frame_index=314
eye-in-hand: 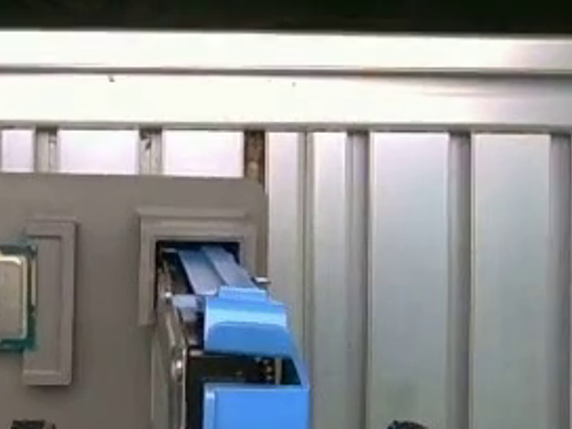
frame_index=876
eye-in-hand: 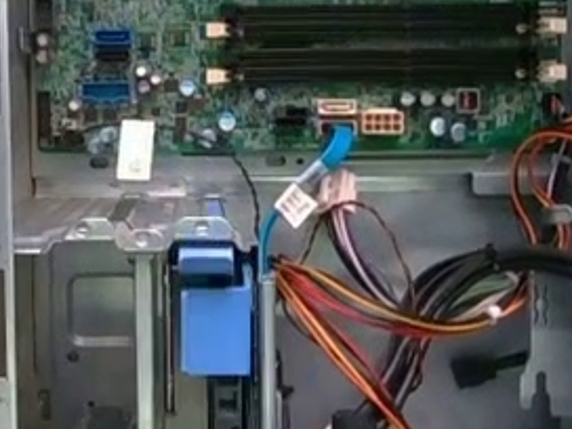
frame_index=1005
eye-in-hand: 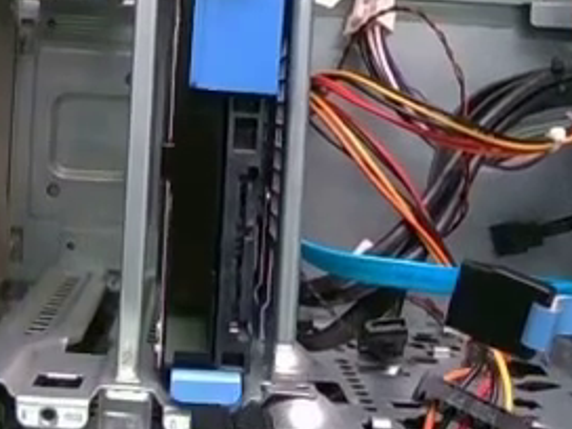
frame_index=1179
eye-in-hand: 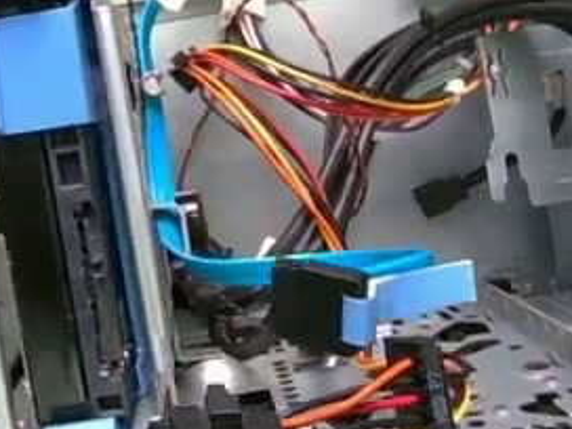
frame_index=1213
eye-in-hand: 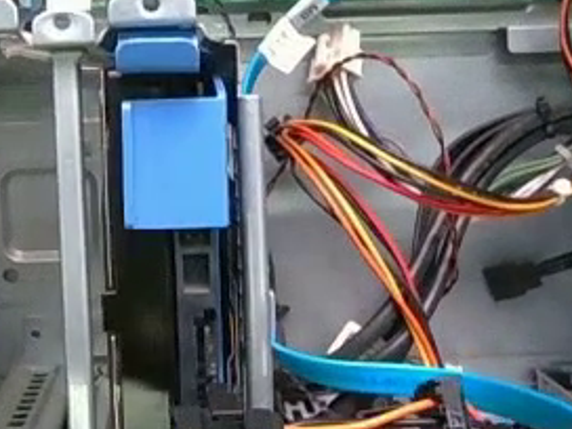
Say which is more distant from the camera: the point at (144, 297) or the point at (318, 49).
point at (318, 49)

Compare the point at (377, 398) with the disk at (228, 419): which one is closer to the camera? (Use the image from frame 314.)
disk at (228, 419)

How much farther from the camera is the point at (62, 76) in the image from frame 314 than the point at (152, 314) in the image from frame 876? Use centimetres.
5.4

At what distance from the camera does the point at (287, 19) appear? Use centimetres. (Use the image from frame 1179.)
33.3

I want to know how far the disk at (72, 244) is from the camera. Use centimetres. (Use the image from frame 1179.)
18.9

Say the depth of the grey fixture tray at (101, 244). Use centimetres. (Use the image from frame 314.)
30.5

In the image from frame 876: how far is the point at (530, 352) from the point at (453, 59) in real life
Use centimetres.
13.0

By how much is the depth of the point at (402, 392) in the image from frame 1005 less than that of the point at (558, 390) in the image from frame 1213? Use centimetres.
4.3

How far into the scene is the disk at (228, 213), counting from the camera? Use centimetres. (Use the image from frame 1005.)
20.0

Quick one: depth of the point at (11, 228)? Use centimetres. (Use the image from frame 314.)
29.6

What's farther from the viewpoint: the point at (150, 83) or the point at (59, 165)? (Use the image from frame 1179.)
point at (150, 83)

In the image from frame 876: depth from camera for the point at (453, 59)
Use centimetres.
38.6

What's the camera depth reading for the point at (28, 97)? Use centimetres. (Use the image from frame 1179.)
18.0

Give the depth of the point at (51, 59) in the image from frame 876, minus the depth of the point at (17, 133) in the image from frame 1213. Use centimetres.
5.7

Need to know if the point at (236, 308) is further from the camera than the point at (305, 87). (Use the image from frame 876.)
no

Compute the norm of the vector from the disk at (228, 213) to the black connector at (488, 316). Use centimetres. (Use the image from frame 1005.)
6.8

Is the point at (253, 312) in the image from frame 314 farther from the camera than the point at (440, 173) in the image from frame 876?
no

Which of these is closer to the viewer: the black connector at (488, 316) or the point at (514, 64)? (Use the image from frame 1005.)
black connector at (488, 316)

